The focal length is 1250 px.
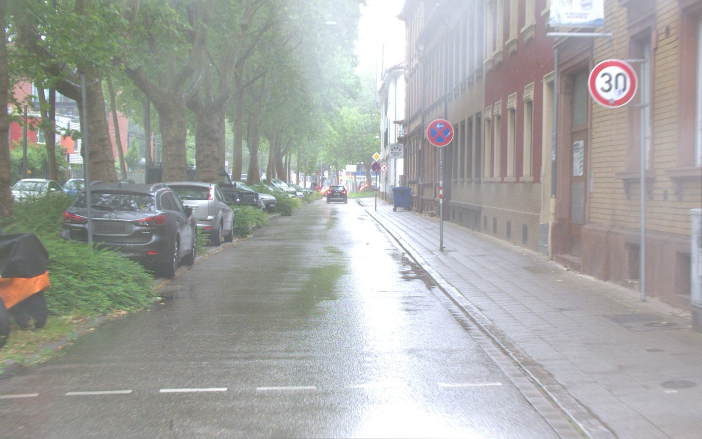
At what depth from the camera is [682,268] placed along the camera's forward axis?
1489 cm

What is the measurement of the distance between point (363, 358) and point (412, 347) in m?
0.88

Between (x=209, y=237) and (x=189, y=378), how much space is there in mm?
15296

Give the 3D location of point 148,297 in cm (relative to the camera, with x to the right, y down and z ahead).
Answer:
(-256, 106, 1607)

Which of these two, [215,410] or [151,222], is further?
[151,222]

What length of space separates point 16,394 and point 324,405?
262 centimetres

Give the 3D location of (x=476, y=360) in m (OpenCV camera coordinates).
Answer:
(1.19, 1.34, 11.62)

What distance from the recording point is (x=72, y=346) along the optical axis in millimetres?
12536

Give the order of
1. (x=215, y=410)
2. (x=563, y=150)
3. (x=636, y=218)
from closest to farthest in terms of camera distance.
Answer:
(x=215, y=410) < (x=636, y=218) < (x=563, y=150)

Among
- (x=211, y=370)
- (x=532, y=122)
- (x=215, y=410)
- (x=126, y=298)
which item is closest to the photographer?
(x=215, y=410)

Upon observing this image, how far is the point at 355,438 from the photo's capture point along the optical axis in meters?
8.05

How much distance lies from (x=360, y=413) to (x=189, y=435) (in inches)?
51.9

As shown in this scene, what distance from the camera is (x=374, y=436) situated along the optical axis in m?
8.07

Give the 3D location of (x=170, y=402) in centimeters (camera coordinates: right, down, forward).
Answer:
(-132, 138, 929)

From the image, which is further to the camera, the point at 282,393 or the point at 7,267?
the point at 7,267

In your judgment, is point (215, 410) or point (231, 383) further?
point (231, 383)

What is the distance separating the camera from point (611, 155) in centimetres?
1913

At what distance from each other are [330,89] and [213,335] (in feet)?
206

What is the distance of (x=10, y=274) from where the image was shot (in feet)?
37.7

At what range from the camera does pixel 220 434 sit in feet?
26.5

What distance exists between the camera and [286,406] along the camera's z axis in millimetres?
9152

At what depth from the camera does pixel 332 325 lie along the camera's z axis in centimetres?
1427

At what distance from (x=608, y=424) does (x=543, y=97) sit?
18.4 meters
